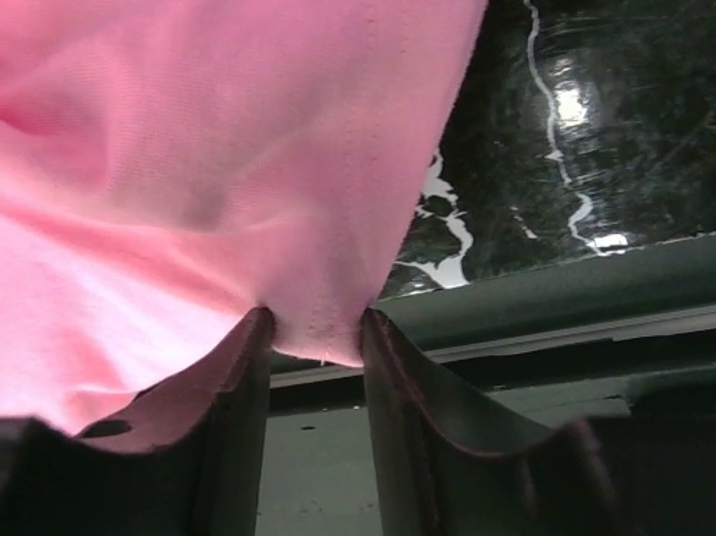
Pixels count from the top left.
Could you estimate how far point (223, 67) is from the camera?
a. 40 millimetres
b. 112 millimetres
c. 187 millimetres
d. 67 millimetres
b. 112 millimetres

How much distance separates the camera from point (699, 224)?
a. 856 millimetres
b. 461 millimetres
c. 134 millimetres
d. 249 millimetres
c. 134 millimetres

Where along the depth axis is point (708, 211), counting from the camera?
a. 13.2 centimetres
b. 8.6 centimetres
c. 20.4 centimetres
a. 13.2 centimetres

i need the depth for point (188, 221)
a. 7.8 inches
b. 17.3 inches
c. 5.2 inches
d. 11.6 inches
c. 5.2 inches

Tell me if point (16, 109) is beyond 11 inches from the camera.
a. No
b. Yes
a. No

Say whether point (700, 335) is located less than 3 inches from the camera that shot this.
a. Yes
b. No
b. No

